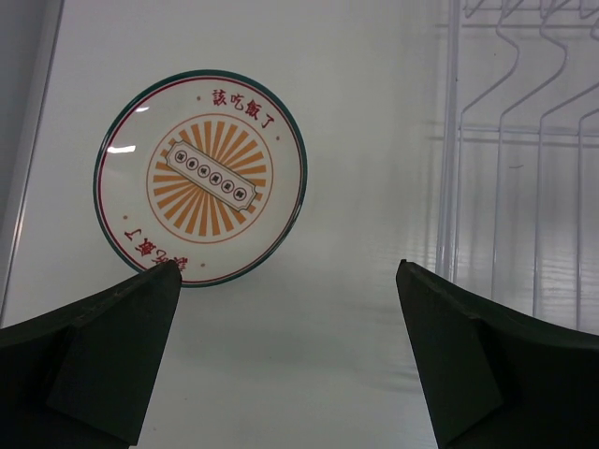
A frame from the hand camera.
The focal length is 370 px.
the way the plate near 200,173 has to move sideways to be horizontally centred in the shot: right.
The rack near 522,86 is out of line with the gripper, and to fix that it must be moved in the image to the left.
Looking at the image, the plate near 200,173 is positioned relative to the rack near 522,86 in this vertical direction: down.
